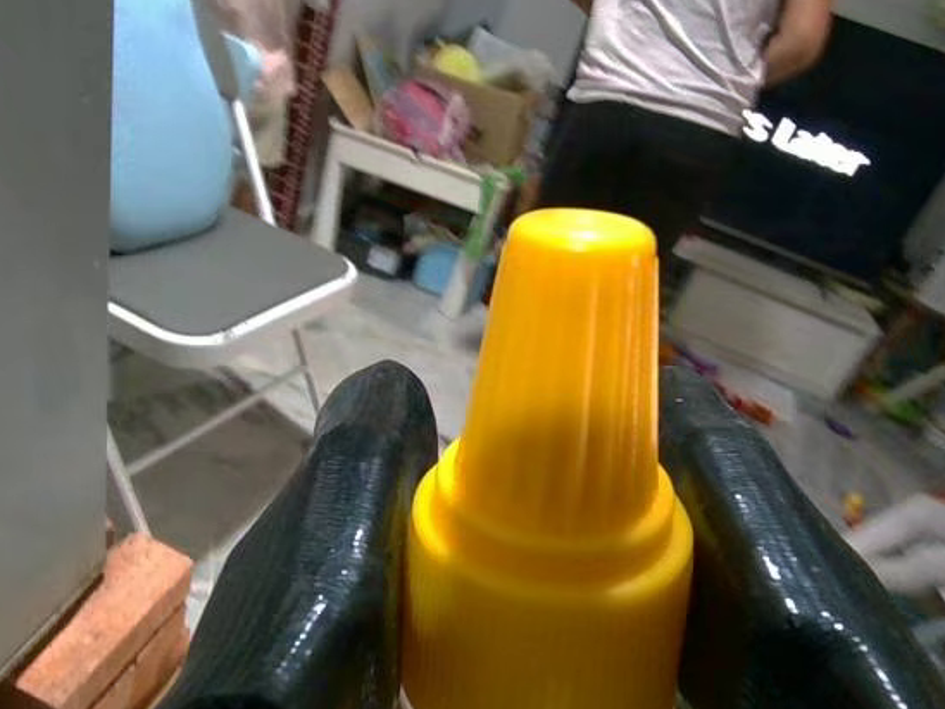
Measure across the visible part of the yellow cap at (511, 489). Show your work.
Actual size: about 2.5 cm
Edge pixels: (420, 483), (678, 502)
Size in pixels = sqrt((678 - 420)^2 + (502 - 483)^2) = 259 px
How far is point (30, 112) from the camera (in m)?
0.425
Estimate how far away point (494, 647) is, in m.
0.064
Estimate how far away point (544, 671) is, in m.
0.064
